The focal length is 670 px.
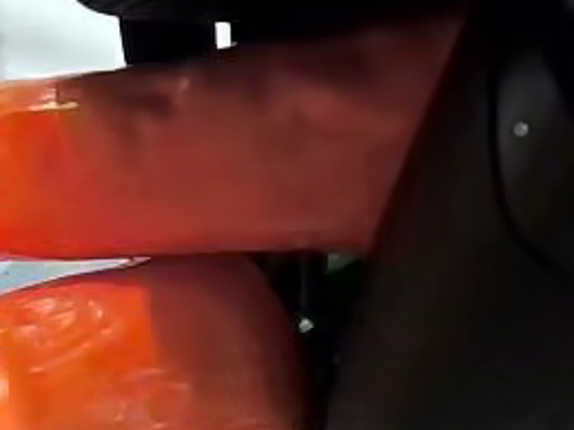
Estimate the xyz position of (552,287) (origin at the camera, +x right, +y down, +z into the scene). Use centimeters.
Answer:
(2.4, 0.6, 5.8)

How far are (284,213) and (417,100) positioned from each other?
18 mm

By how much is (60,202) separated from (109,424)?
25 mm

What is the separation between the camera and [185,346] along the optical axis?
75 millimetres

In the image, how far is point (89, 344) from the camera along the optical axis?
7.5 cm

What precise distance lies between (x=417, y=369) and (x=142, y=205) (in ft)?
0.114

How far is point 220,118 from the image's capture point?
74 mm

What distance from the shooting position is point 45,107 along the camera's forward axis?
0.080m

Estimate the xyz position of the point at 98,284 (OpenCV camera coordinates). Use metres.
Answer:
(-0.021, 0.008, 0.079)

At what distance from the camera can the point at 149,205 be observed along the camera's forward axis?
0.249 ft

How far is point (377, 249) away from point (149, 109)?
30mm

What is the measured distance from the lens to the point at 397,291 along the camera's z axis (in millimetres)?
65

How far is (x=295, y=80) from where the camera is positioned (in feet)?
0.235

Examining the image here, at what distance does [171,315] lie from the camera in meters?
0.076

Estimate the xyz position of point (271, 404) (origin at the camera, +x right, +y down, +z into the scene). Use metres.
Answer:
(-0.001, 0.021, 0.077)

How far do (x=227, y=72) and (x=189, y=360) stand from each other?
3.2 centimetres

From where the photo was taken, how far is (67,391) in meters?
0.074

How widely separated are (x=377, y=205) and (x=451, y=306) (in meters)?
0.013
